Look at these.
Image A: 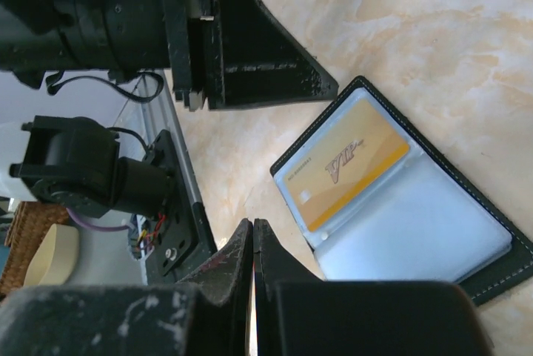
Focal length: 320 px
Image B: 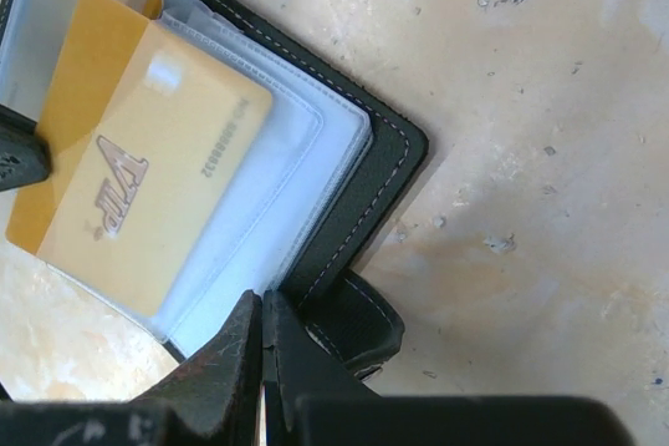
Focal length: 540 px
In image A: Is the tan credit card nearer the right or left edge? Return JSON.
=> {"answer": "right"}
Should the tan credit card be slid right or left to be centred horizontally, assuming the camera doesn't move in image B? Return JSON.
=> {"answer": "right"}
